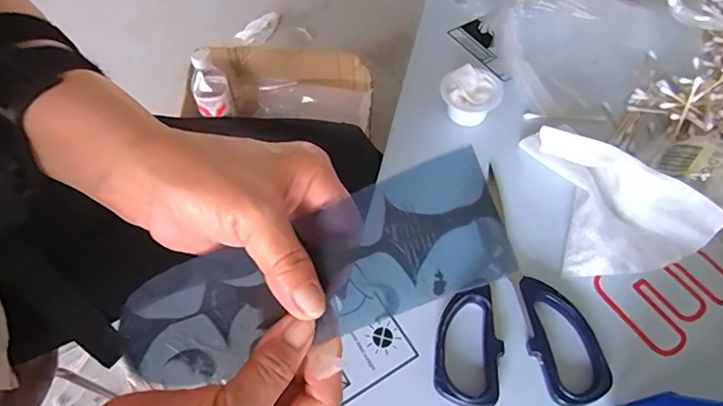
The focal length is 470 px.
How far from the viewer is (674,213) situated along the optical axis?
1.122ft

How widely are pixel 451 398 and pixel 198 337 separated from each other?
0.532ft

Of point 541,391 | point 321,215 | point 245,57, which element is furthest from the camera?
point 245,57

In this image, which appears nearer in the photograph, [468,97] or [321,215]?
[321,215]

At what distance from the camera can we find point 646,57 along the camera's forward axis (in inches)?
18.49

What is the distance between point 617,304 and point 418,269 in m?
0.210

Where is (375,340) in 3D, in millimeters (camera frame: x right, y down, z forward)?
(10, 96, 330)

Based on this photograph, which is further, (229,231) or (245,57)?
(245,57)

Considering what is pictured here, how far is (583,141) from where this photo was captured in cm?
36.6

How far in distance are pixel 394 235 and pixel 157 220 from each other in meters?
0.113

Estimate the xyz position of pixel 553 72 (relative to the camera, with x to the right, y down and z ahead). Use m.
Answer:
(0.187, -0.127, 0.461)

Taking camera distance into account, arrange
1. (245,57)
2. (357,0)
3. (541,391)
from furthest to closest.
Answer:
(357,0) → (245,57) → (541,391)

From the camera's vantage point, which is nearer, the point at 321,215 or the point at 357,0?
the point at 321,215

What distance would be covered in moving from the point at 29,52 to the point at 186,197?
127 millimetres

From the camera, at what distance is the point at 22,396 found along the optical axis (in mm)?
343

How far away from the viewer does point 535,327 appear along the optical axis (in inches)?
12.71

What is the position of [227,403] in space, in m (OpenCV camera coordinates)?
(-0.054, 0.081, 0.191)

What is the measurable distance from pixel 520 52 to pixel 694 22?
0.479 feet

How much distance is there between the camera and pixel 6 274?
287mm

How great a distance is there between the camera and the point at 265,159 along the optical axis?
225mm

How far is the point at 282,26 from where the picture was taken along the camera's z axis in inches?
46.69

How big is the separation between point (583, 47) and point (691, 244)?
0.231 m

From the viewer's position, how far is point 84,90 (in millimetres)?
231
